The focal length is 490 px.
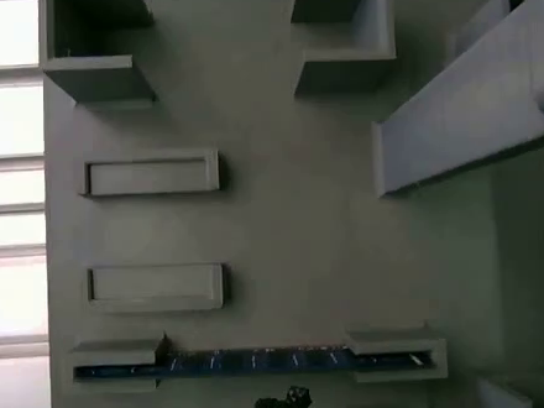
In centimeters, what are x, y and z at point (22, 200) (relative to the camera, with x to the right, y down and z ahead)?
(-10.9, -0.1, 20.9)

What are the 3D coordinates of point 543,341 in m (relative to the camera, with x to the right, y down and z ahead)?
(0.117, 0.060, 0.213)

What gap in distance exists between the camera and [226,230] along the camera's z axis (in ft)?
0.679

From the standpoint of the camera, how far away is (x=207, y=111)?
0.690 ft

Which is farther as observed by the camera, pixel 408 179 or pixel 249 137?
pixel 249 137

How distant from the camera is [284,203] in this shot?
0.209m

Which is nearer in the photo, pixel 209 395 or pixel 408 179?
pixel 408 179

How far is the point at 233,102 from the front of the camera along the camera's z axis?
0.693 feet

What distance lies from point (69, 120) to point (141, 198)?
46 mm

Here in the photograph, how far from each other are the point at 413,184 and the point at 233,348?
9.8cm

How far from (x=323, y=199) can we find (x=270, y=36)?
74 millimetres

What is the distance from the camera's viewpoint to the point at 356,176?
212 mm

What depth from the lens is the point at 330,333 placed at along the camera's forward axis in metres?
0.206

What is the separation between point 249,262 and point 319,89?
7.8 cm

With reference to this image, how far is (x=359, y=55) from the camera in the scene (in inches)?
6.98

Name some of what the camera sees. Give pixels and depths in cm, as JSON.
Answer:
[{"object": "memory stick", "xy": [263, 359], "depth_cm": 19.2}, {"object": "plate", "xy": [276, 234], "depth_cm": 20.8}]

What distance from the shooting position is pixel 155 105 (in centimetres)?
20.9
